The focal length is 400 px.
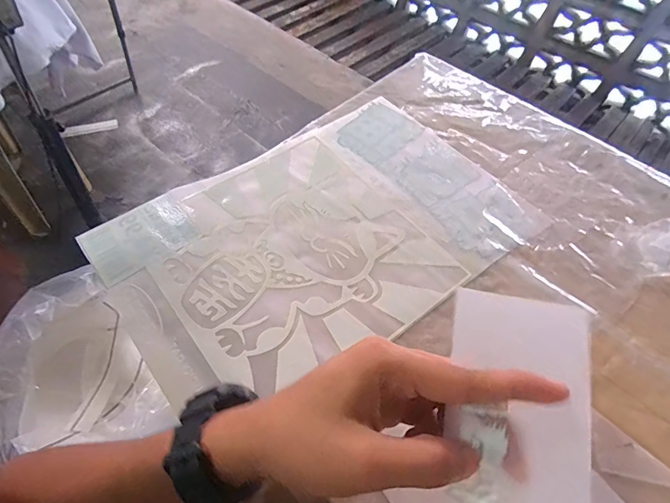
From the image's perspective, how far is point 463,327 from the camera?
21.1 centimetres

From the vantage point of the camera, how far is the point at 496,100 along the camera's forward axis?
1.935 ft

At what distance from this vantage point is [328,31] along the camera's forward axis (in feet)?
7.836

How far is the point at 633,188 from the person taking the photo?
0.517 meters

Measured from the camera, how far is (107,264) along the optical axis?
349 mm

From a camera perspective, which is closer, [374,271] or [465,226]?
[374,271]

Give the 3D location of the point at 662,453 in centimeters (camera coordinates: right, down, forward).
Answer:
(24.8, 15.5, 32.6)

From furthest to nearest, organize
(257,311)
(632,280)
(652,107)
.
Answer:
(652,107) > (632,280) > (257,311)

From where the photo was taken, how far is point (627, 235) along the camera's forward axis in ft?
1.502

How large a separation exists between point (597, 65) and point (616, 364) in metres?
2.340

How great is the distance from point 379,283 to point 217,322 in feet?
0.500

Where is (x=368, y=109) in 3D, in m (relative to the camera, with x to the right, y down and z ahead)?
(0.042, -0.187, 0.536)

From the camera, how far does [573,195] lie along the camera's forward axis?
0.495 m

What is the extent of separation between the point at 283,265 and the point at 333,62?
78.36 inches

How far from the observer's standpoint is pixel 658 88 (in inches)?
82.46

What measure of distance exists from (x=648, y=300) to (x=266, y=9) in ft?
8.586

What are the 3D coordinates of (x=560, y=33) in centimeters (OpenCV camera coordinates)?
(115.2, -113.0, 219.1)

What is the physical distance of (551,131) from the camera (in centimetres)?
55.7

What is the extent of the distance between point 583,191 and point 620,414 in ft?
0.875

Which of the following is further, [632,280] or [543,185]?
[543,185]

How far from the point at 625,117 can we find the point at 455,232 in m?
2.329

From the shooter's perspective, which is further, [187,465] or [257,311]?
[257,311]

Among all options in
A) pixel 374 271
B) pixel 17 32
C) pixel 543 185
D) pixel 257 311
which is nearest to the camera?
pixel 257 311
